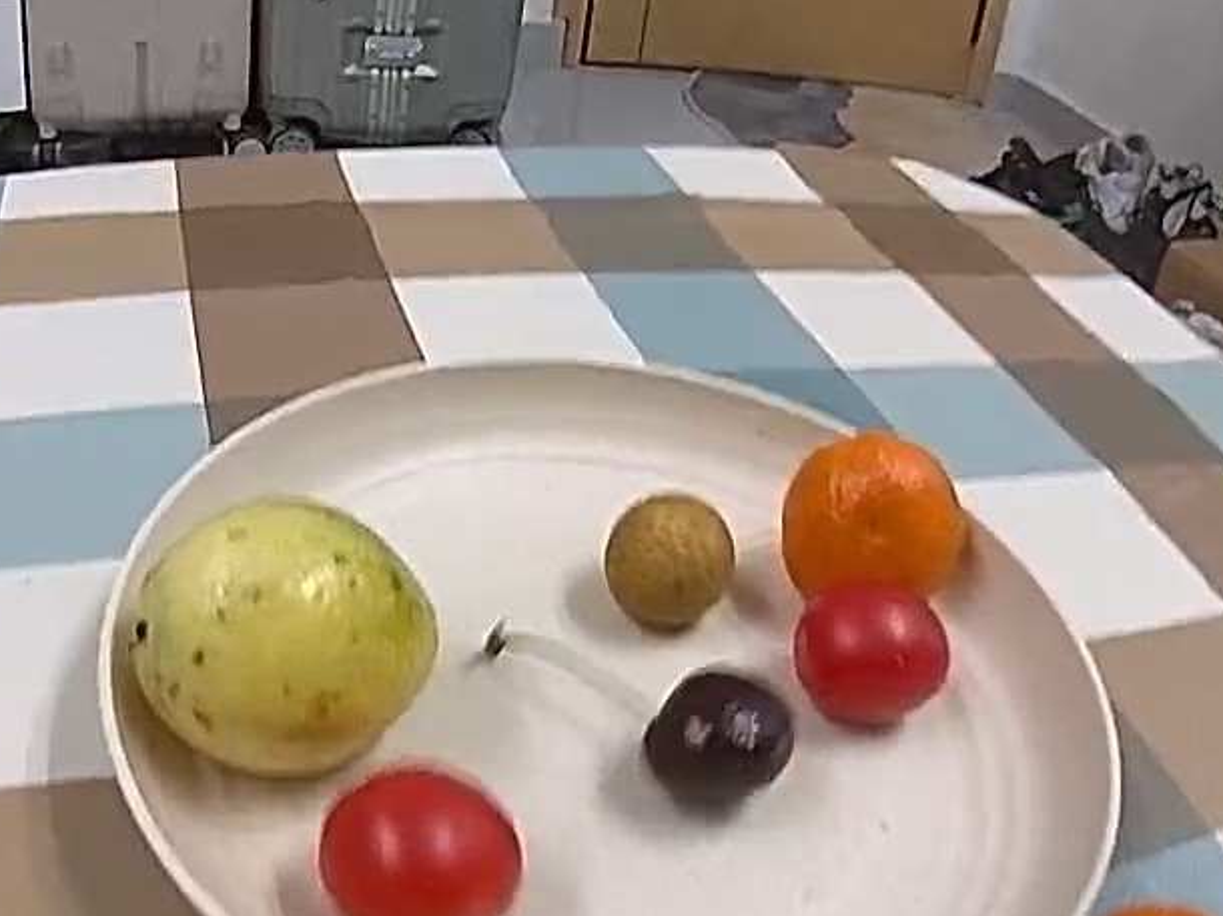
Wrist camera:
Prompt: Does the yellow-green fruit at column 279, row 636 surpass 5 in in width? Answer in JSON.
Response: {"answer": false}

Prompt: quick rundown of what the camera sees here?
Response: A pale round plate sits on a table with a brown, blue and white checked cover. On it are a yellow-green fruit, two red tomato-like fruits, a dark cherry with a stem, a small brown round fruit and an orange citrus fruit. Two suitcases and a wooden door are in the background.

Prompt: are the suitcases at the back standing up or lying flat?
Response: standing upright

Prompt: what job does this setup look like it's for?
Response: It looks like picking up or placing items of produce on a plate.

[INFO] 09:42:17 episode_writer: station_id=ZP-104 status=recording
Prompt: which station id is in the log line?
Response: The station id is ZP-104.

